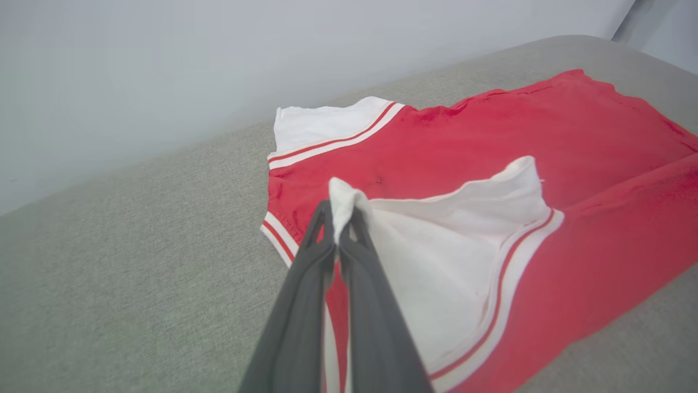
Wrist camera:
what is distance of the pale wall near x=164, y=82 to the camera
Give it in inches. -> 15.8 inches
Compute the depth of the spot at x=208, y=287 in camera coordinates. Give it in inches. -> 7.6 inches
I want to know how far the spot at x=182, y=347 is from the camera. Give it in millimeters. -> 169 millimeters
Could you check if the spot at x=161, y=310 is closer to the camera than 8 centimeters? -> No
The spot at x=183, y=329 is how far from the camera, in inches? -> 6.9 inches
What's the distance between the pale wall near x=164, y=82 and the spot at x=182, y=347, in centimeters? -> 39.7 centimeters
